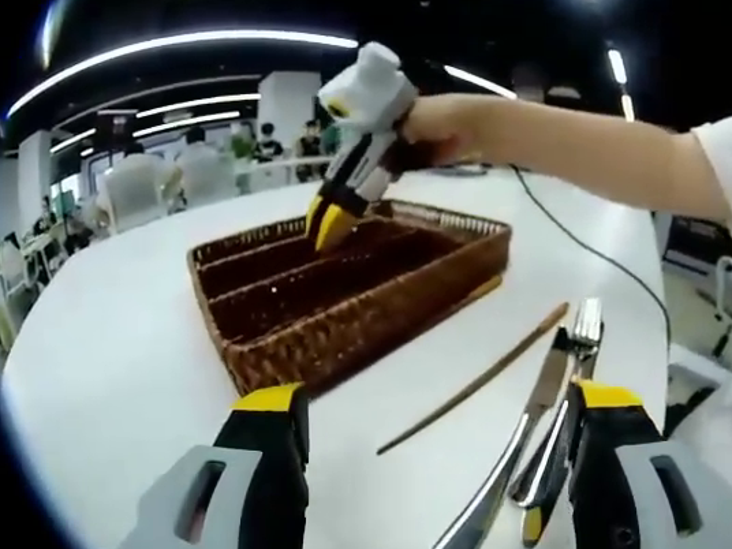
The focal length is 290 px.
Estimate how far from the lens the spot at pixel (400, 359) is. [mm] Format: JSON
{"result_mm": 208}
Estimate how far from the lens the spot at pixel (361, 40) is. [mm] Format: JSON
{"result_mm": 3027}
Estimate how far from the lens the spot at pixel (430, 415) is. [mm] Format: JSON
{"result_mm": 158}
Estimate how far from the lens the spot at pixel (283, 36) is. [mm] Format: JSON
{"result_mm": 2635}
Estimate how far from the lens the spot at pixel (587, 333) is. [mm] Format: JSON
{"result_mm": 195}
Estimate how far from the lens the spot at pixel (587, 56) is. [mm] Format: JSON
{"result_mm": 2225}
